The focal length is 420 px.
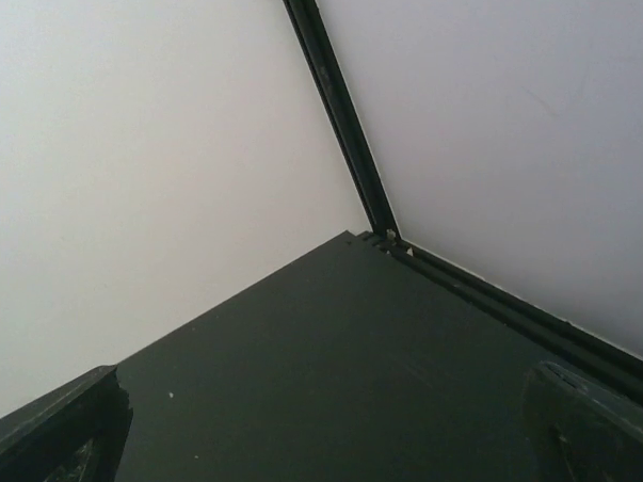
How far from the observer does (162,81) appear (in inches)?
19.65

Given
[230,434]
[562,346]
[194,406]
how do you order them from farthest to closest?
[194,406] → [230,434] → [562,346]

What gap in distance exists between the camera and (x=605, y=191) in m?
0.29

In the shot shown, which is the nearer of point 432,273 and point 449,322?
point 449,322

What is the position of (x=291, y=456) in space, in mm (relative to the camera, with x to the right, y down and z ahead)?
(-24, 172, 329)

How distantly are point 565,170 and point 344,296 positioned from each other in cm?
26.6

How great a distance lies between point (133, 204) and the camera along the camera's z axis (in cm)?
52.4

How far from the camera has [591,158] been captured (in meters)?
0.29

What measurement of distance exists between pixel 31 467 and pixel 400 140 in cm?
48.6

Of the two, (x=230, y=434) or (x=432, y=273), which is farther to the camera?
(x=432, y=273)

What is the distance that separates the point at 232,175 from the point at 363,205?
0.661 ft

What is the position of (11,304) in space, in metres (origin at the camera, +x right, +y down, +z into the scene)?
(-0.386, 0.079, 0.504)

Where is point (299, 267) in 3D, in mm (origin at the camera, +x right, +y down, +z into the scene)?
(-32, 38, 603)

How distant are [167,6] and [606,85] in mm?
456

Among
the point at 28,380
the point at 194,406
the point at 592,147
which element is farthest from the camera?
the point at 28,380

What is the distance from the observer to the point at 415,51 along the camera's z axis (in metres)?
0.39

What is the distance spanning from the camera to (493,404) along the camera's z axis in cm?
30.1

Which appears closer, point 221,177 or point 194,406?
point 194,406

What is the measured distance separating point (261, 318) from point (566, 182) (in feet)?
1.19

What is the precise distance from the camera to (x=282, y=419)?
1.207 ft

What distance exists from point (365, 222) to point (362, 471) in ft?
1.33

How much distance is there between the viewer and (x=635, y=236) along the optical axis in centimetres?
28.8

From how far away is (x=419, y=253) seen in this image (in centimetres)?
58.3
